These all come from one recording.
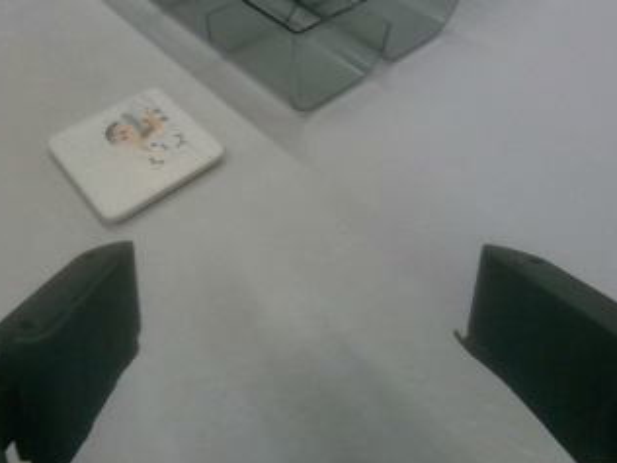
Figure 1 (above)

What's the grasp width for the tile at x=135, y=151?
roughly 5.8 cm
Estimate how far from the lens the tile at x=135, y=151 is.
roughly 18.1 cm
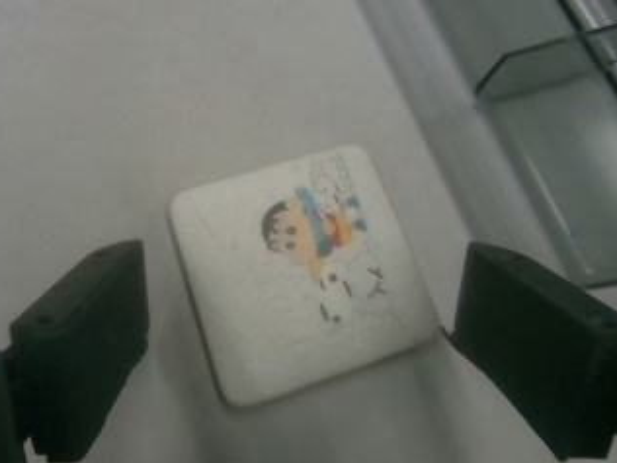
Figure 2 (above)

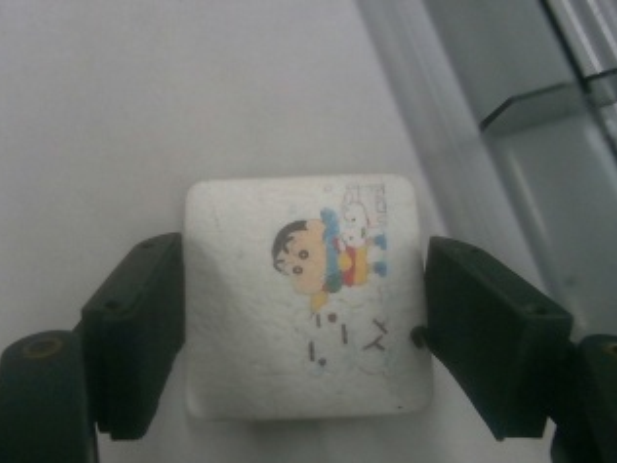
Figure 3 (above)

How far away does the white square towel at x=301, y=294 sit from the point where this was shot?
roughly 8.6 cm
